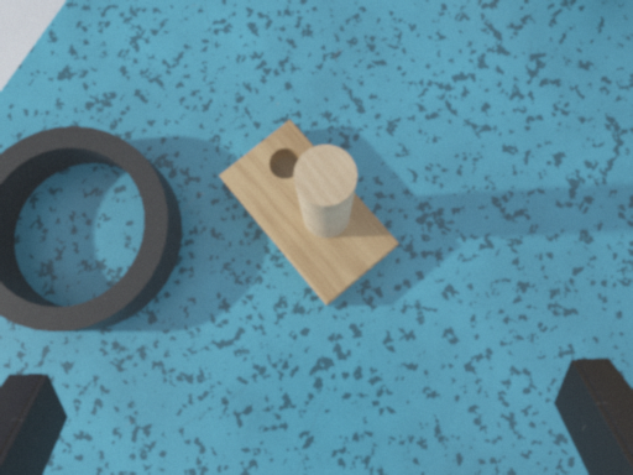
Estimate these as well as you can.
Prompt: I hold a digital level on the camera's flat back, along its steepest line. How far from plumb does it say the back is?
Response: 80 degrees.

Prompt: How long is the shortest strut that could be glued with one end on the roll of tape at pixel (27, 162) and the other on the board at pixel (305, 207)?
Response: 0.026m.

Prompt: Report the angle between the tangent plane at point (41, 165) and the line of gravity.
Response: 0 degrees.

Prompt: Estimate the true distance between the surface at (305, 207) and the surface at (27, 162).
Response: 0.148m.

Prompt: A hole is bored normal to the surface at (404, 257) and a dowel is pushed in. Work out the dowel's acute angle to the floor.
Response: 90 degrees.

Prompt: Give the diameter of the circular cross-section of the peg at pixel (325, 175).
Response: 0.022m.

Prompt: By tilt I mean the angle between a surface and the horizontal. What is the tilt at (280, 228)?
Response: 0 degrees.

